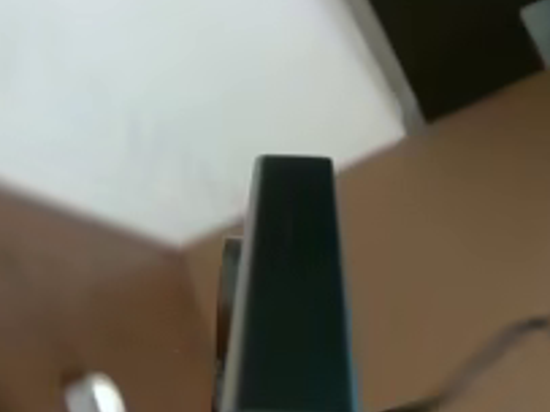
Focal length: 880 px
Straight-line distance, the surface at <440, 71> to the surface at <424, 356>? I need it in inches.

distance from the surface at <440, 71> to the surface at <424, 356> is roughly 14.2 inches

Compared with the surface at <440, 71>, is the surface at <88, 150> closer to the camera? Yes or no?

Yes.

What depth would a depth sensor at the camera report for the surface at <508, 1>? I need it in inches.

The surface at <508, 1> sits 40.5 inches from the camera.

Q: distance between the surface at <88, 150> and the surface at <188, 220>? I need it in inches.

Going straight from the surface at <88, 150> to the surface at <188, 220> covers 12.5 inches.

